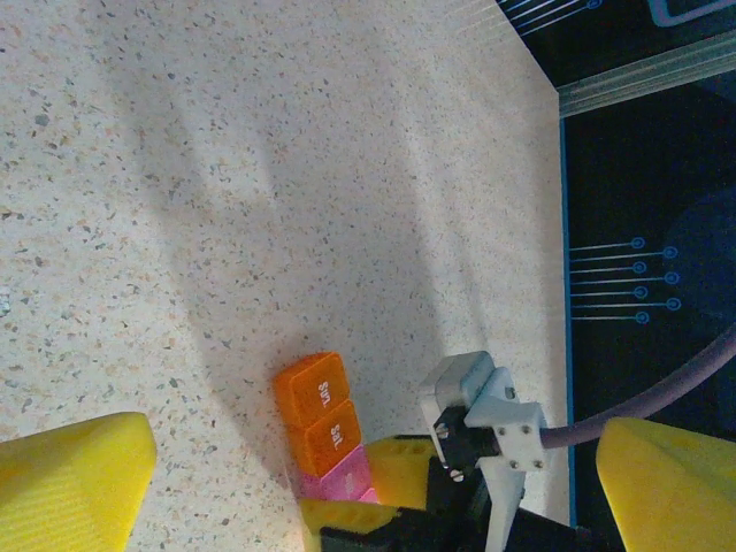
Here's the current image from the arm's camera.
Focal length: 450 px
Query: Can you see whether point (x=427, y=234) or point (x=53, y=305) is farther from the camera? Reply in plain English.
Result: Point (x=427, y=234) is further.
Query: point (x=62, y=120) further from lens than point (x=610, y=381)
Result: No
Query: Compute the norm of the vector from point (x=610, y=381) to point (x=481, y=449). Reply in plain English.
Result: Just about 0.574m.
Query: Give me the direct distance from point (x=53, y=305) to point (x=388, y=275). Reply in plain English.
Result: I get 0.211m.
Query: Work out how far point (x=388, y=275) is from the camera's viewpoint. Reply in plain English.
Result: 0.330m.
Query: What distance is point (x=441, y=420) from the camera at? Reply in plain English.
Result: Roughly 0.181m from the viewpoint.
